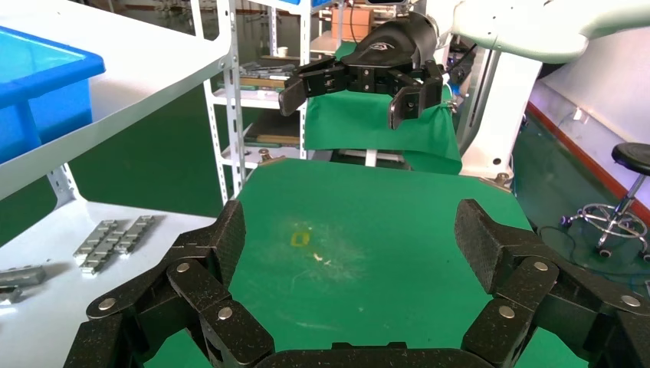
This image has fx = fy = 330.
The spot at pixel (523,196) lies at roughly 218.0 cm from the camera.
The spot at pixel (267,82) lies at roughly 146.6 cm from the camera.
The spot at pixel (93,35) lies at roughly 48.8 cm from the camera.
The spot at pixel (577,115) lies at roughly 270.1 cm from the camera.
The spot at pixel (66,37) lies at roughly 47.2 cm from the camera.
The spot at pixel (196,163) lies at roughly 215.0 cm from the camera.
